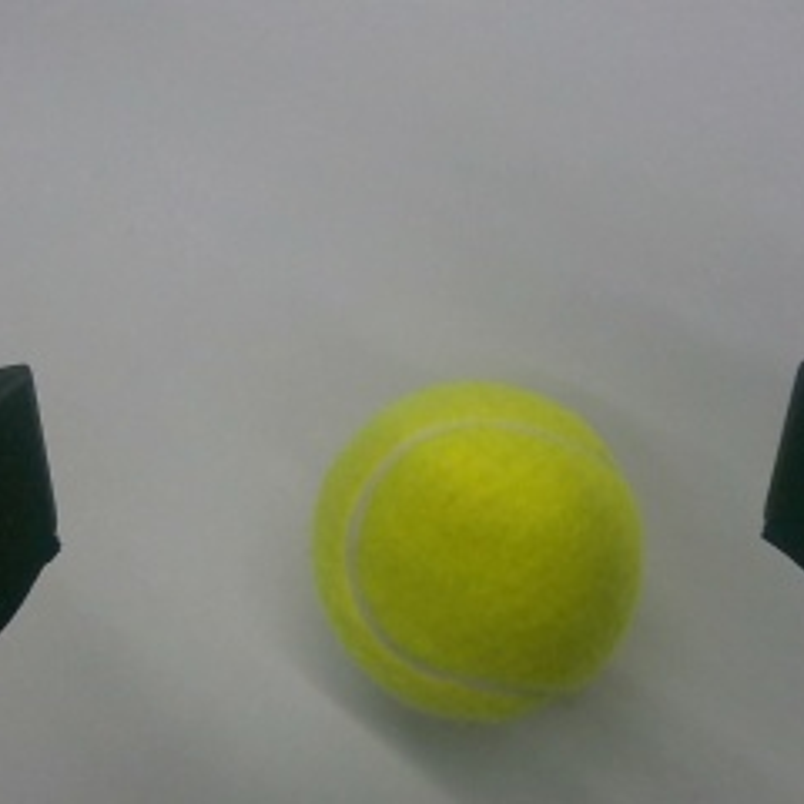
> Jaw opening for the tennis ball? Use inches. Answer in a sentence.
The estimated width of the tennis ball is 2.4 inches.
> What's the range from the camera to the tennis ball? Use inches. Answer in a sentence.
The range from the camera to the tennis ball is 4.6 inches.
